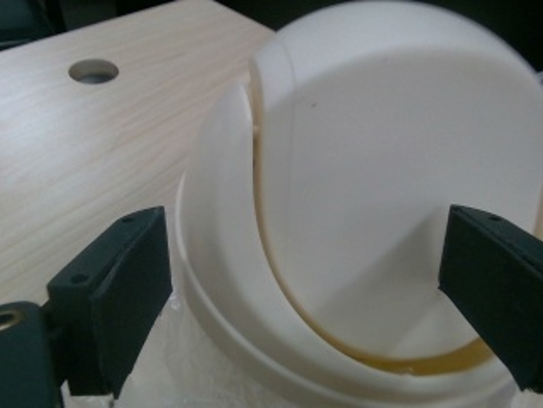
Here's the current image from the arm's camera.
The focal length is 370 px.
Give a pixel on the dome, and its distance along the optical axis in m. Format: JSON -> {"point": [384, 170], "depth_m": 0.098}
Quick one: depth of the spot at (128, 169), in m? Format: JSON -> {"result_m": 0.313}
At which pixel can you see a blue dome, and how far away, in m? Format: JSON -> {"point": null, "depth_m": null}
